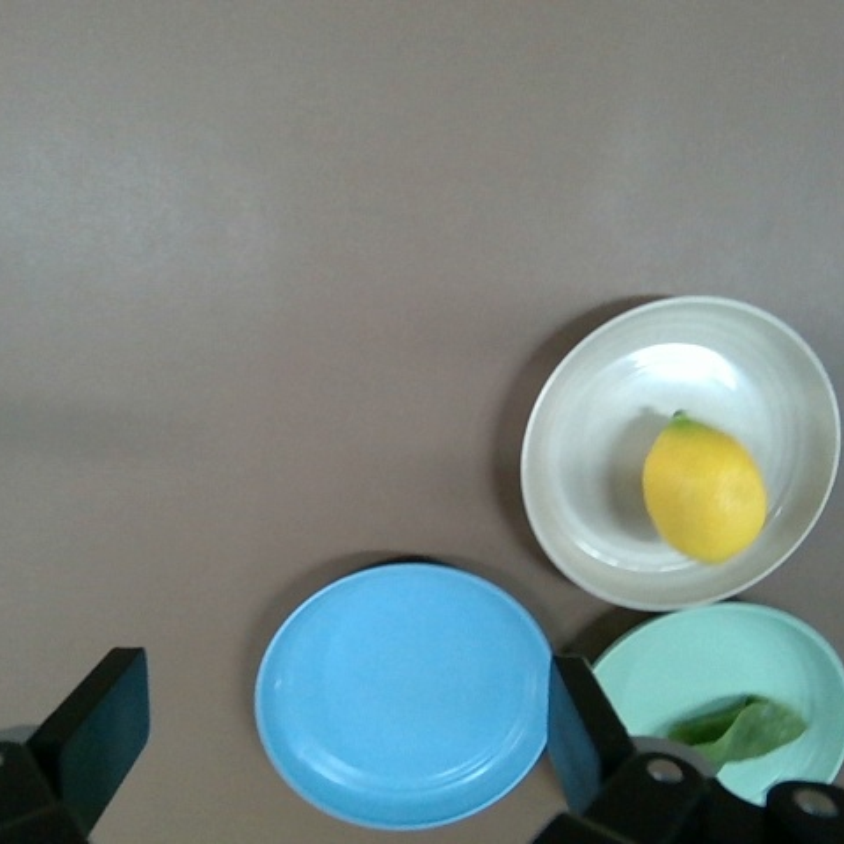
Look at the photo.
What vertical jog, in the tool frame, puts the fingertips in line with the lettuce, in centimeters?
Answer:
Down: 16.6 centimeters
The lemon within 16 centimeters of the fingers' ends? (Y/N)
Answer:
N
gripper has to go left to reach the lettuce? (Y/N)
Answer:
N
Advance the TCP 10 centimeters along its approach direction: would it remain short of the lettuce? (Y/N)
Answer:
Y
